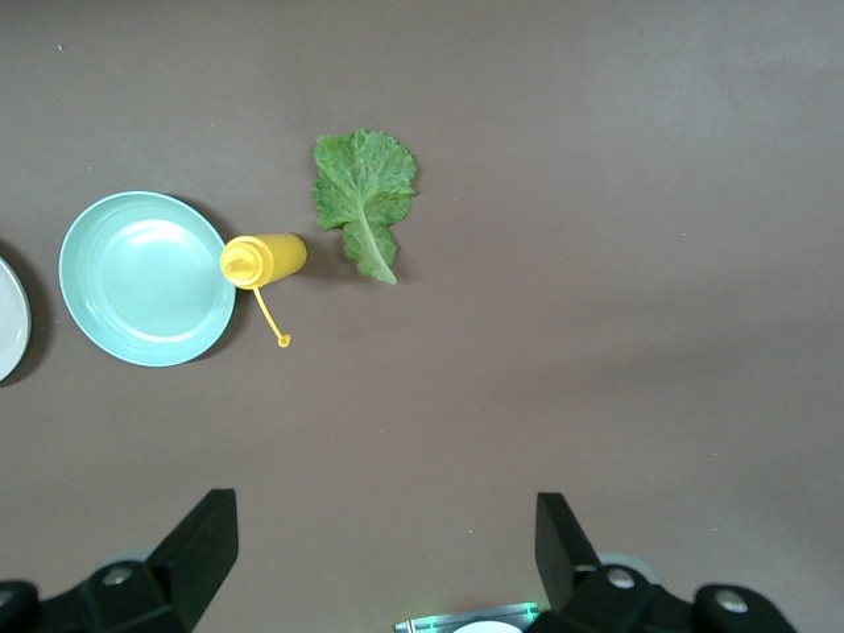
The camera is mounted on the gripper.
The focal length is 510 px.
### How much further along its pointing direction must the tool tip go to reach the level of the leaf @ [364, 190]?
Approximately 41.2 centimeters.

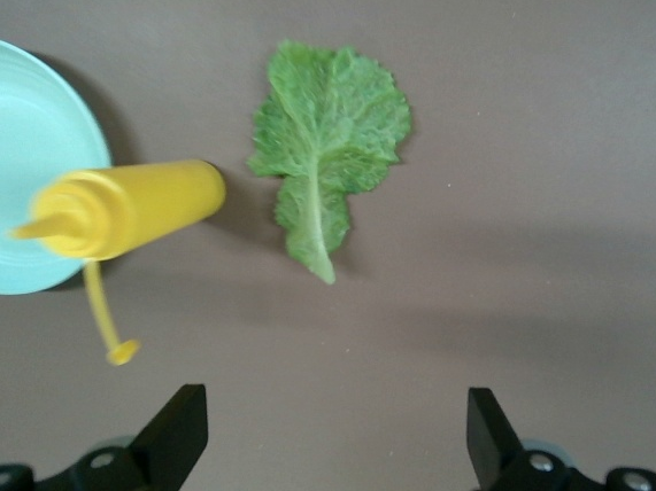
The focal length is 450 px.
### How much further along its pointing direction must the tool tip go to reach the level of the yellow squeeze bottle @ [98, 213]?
Approximately 5.8 centimeters.

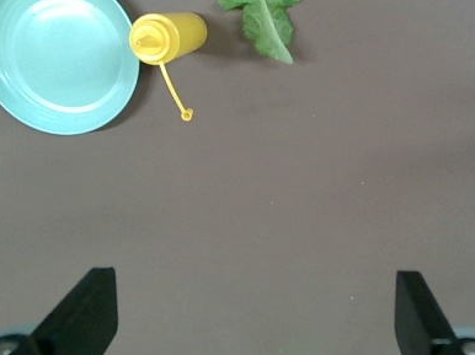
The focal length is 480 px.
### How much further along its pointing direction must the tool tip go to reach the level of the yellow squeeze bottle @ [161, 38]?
Approximately 27.9 centimeters.

